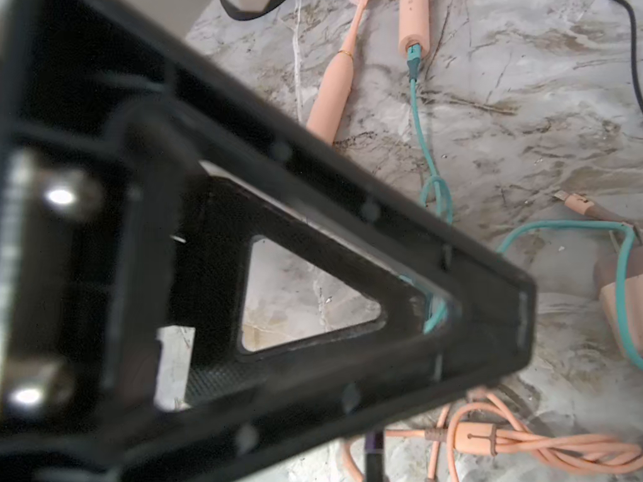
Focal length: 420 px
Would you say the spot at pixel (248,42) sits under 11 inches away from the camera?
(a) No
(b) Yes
a

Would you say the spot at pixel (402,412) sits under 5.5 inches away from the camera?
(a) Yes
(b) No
a

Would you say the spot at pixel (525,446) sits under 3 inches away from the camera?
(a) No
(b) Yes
a

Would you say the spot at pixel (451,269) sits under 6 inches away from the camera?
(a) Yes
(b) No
a

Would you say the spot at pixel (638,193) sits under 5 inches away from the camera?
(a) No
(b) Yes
a

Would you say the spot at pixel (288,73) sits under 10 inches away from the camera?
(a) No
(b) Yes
a

